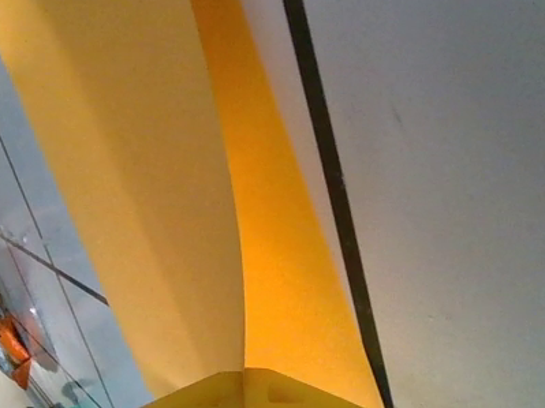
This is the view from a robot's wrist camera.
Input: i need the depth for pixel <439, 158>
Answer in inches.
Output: 2.6 in.
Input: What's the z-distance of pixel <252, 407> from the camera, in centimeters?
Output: 7.5 cm.
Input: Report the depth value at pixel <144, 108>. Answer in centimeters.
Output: 11.2 cm.
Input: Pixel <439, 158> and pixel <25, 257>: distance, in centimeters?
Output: 28.6 cm.
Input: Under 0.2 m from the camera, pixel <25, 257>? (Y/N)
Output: N.
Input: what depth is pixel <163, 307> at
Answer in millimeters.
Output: 151 mm.
